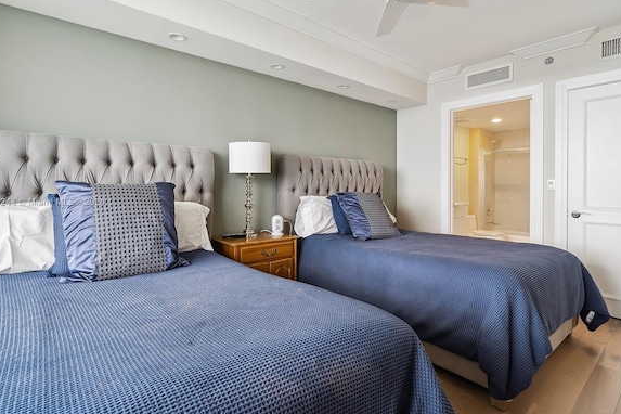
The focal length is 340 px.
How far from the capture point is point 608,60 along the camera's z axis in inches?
116

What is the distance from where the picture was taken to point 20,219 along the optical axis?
166 centimetres

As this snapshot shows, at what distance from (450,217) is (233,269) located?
10.4ft

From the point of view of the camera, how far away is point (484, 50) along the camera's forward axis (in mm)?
3378

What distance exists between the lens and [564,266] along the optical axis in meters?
2.15

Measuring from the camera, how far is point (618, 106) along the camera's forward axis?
2.92 m

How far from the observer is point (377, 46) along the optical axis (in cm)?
328

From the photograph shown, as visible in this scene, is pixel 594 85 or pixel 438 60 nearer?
pixel 594 85

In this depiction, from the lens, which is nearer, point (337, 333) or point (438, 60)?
point (337, 333)

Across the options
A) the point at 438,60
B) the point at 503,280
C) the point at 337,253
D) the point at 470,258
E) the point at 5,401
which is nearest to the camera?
the point at 5,401

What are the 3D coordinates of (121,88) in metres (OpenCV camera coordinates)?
(-1.31, -0.83, 2.37)

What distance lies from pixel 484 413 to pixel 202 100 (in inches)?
111

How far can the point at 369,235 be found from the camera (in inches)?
112

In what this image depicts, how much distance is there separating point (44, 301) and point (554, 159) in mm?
3961

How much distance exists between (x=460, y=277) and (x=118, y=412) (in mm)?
1743

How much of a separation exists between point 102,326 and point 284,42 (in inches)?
95.1

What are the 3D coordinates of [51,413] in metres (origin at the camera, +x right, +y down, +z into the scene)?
(-0.46, 0.37, 0.62)

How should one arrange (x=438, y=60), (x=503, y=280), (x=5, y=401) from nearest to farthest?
(x=5, y=401) < (x=503, y=280) < (x=438, y=60)

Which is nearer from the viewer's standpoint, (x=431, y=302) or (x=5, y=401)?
(x=5, y=401)

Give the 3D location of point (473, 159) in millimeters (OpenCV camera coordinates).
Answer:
(3237, -940, 6735)

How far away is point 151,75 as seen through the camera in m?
2.50

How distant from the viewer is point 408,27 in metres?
2.90

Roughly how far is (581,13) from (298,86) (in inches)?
95.9
